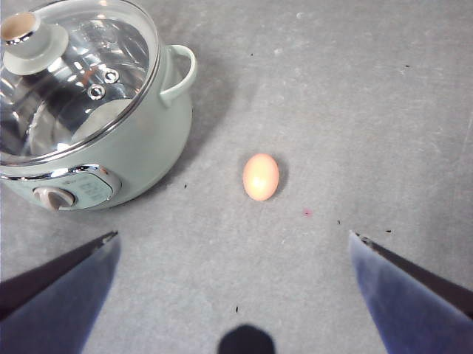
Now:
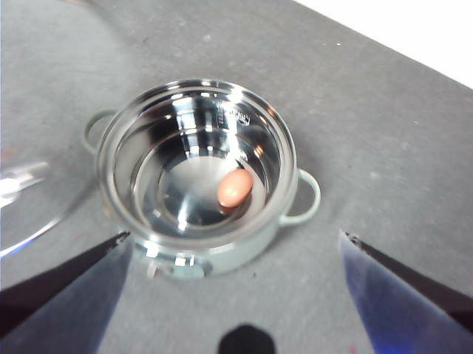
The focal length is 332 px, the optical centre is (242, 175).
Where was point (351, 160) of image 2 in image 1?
[251, 48]
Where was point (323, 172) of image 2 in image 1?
[227, 69]
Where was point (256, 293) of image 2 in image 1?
[192, 200]
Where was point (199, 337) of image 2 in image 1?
[145, 261]
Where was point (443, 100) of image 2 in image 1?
out of view
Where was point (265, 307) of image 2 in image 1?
[204, 208]
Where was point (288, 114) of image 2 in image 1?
[178, 35]
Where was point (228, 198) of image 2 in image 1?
hidden
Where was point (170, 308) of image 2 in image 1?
hidden
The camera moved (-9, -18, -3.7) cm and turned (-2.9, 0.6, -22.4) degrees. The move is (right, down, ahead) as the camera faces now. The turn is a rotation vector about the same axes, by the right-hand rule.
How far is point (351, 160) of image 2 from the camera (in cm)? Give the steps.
In image 1: (251, 48)
Lens distortion: small
Without the rotation = (251, 48) rotated by (2.9, -0.6, 22.4) degrees = (300, 42)
Shift in y = 42 - 160 = -118 px
Pixels from centre = 42 - 175 = -133 px
Depth = (focal length · move down - pixels from centre · move ahead) / shift = (332 · (-18) - (-133) · (-3.7)) / (-118) = (-5976 - 492.1) / (-118) = -6468.1 / (-118) = 54.8 cm
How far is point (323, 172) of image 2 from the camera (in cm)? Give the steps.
In image 1: (227, 69)
Lens distortion: small
Without the rotation = (227, 69) rotated by (2.9, -0.6, 22.4) degrees = (269, 52)
Shift in y = 52 - 172 = -120 px
Pixels from centre = 52 - 175 = -123 px
Depth = (focal length · move down - pixels from centre · move ahead) / shift = (332 · (-18) - (-123) · (-3.7)) / (-120) = (-5976 - 455.1) / (-120) = -6431.1 / (-120) = 53.6 cm
